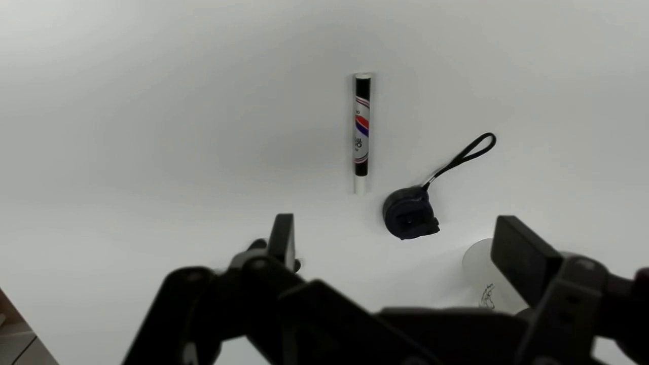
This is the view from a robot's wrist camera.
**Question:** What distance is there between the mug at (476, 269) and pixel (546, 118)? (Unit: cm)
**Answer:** 20.5

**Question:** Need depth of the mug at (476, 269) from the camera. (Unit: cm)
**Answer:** 48.7

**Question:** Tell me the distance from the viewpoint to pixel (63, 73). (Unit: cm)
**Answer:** 38.5

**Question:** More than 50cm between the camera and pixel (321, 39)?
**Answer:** no

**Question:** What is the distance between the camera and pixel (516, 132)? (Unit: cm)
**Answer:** 44.3

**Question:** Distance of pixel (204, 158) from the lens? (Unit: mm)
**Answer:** 436

